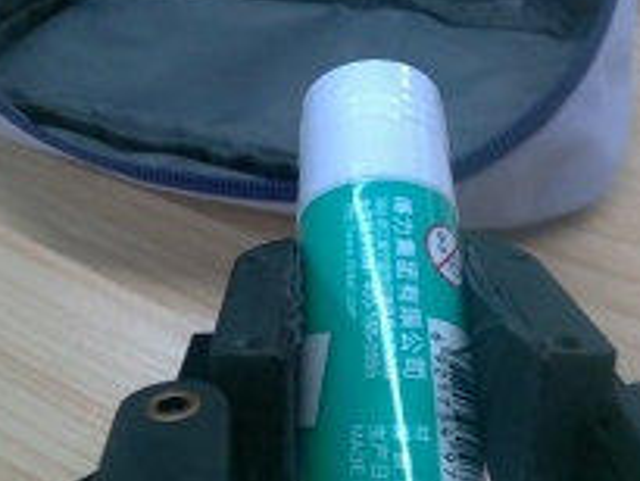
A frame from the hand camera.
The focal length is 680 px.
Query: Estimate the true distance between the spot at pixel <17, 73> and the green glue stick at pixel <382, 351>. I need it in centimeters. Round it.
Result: 20 centimeters
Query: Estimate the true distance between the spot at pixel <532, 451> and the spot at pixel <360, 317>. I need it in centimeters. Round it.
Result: 3 centimeters
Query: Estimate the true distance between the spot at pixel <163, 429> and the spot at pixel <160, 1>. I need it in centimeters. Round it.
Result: 23 centimeters
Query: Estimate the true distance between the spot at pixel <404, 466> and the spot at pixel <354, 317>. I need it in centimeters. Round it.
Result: 2 centimeters
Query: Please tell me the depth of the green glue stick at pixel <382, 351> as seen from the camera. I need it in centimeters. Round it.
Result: It's 9 centimeters away.
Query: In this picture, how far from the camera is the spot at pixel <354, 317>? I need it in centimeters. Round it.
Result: It's roughly 9 centimeters from the lens.
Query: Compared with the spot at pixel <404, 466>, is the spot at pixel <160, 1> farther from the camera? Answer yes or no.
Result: Yes
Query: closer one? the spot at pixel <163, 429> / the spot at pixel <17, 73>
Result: the spot at pixel <163, 429>
